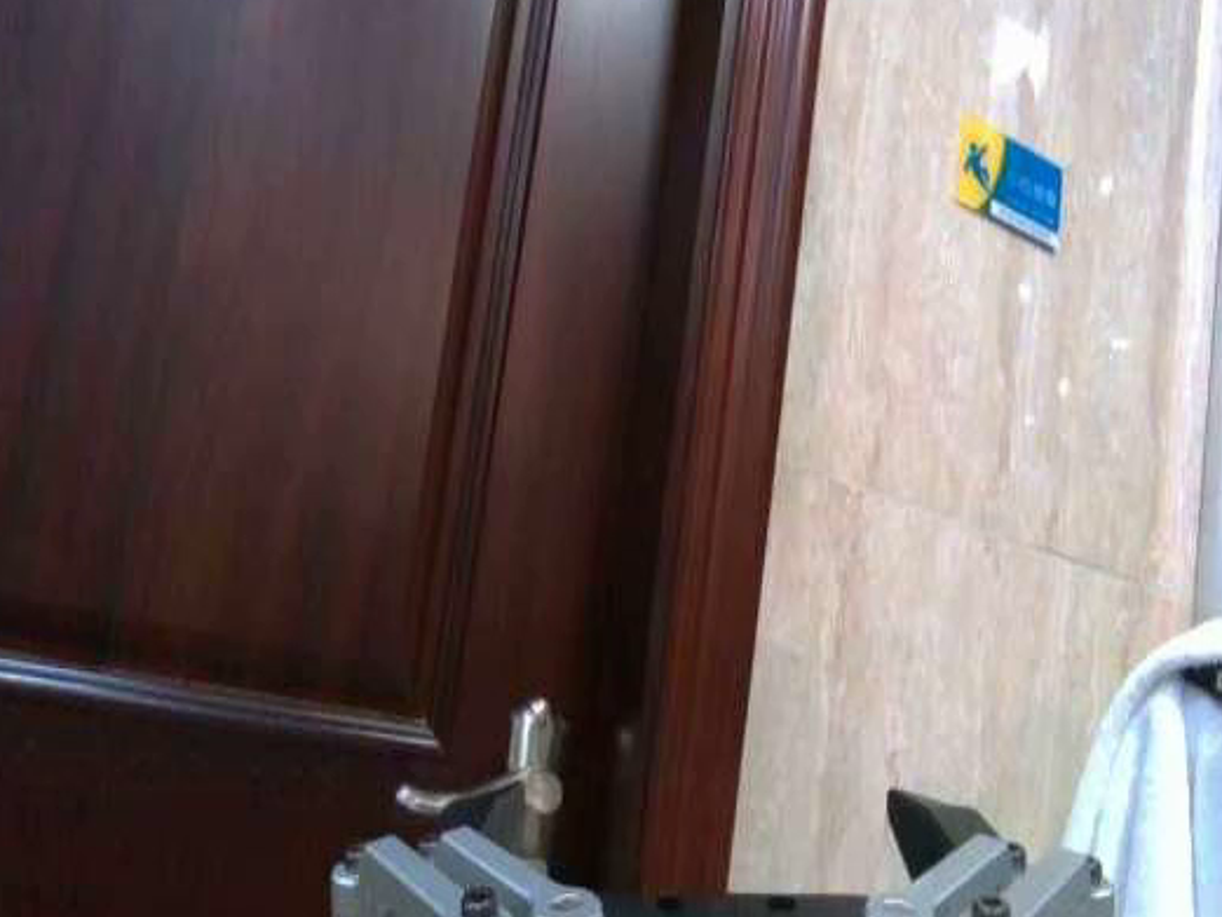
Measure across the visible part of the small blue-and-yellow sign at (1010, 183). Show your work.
Actual span ≈ 6.4 cm
Endpoints: (994, 216), (1028, 148)
Span in the image = √((1028 − 994)² + (216 − 148)²) = 76 px
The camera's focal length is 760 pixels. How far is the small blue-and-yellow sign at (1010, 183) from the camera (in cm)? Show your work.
Depth = focal length × actual span ÷ span in the image = 760 × 6.4 ÷ 76 = 64.0 cm
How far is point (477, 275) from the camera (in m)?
0.596
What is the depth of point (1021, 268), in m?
0.682
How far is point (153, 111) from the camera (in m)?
0.515
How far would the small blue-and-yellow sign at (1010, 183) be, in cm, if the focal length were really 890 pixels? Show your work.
Depth = focal length × actual span ÷ span in the image = 890 × 6.4 ÷ 76 = 74.9 cm
